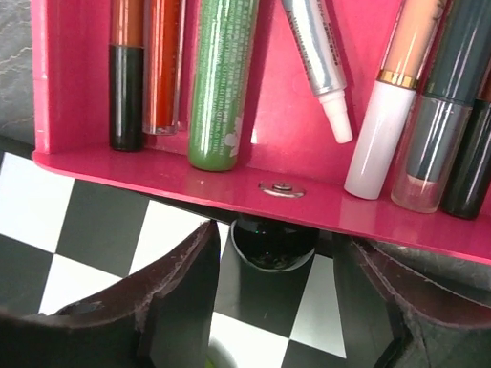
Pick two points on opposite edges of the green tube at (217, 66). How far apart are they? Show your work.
Actual size ≈ 1.8 cm
Edge pixels: (195, 64), (249, 70)
Size in the image = √((249 - 195)² + (70 - 64)²) = 54 px
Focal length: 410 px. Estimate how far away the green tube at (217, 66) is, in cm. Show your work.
Depth = focal length · actual size / size in the image = 410 · 1.8 / 54 = 13.7 cm
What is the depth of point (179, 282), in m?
0.091
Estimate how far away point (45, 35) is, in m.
0.132
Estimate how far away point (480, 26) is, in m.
0.122
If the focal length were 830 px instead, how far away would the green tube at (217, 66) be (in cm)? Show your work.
Depth = focal length · actual size / size in the image = 830 · 1.8 / 54 = 27.7 cm
